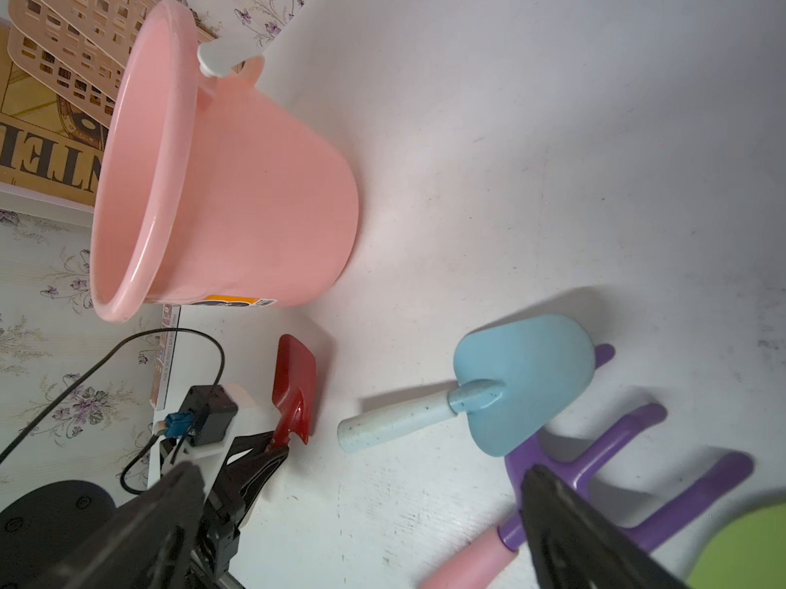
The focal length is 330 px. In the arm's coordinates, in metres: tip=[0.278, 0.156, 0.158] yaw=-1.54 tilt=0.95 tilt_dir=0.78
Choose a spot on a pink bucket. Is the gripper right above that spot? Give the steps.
Pink bucket: at (228, 195)
Where the gripper would land: (518, 418)
Offset right in the picture ≈ -0.129 m
Offset up in the picture ≈ 0.127 m
Picture right, in the arm's axes = (cos(yaw), sin(yaw)) = (cos(-1.54), sin(-1.54)) = (0.031, -1.000)
Picture up, in the arm's axes = (-sin(yaw), cos(yaw)) = (1.000, 0.031)
Move = offset right × picture right + offset up × picture up = -0.129 × (0.031, -1.000) + 0.127 × (1.000, 0.031) = (0.123, 0.133) m
Target = tip + move = (0.278, 0.156) + (0.123, 0.133) = (0.401, 0.289) m
Length of the move = √(0.123² + 0.133²) = 0.181 m
Lined up (within 0.02 m)? 0.181 ≥ 0.02, so no
